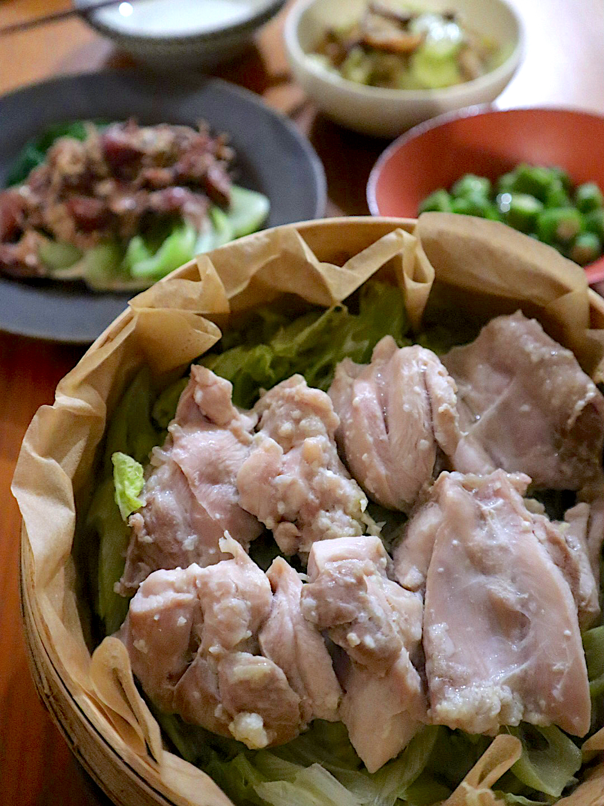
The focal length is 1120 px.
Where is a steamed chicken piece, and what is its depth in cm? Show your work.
Location: (494, 610)
Edges: (453, 474), (527, 721)
Span in pixels = √((527 − 453)² + (721 − 474)²) = 258 px
Real span ≈ 7.5 cm
Depth = focal length × real span / span in pixels = 1120 × 7.5 / 258 = 32.6 cm
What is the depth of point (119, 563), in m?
0.350
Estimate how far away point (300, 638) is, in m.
0.318
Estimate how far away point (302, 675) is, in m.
0.317
